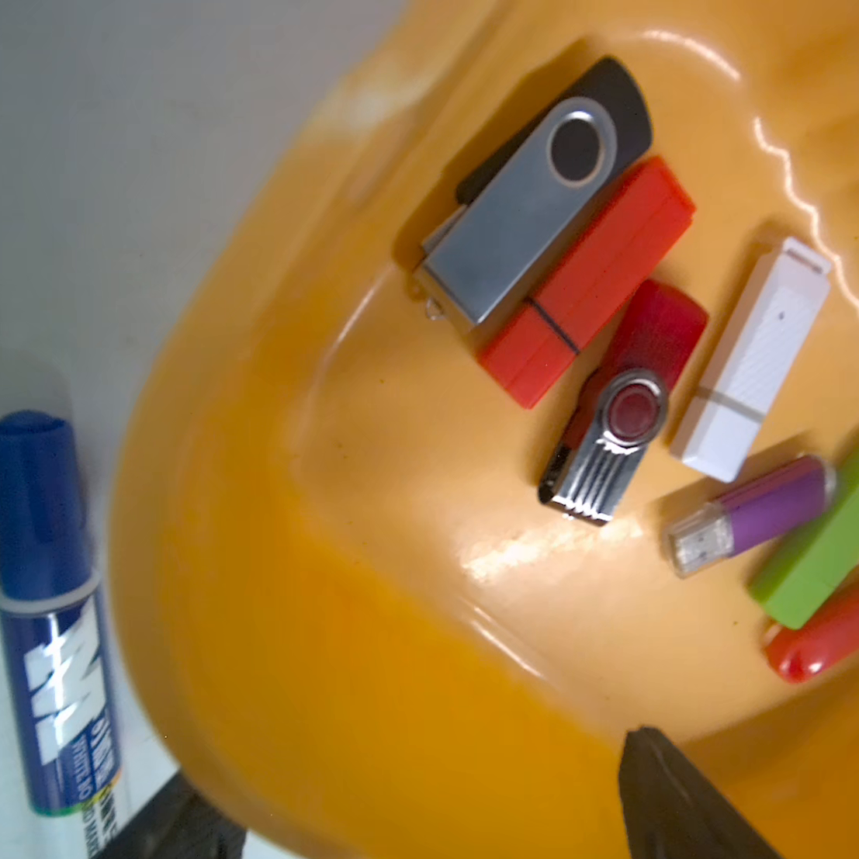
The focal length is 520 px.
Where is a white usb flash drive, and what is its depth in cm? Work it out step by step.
Location: (787, 285)
Opposite edges: (720, 342), (786, 374)
Size in the image = √((786 - 720)² + (374 - 342)²) = 73 px
True size ≈ 1.7 cm
Depth = focal length · true size / size in the image = 520 · 1.7 / 73 = 12.1 cm
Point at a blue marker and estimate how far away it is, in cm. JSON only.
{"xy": [48, 599], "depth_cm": 10.5}
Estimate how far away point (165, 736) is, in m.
0.07
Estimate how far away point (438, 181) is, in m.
0.10
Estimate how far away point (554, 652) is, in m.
0.14
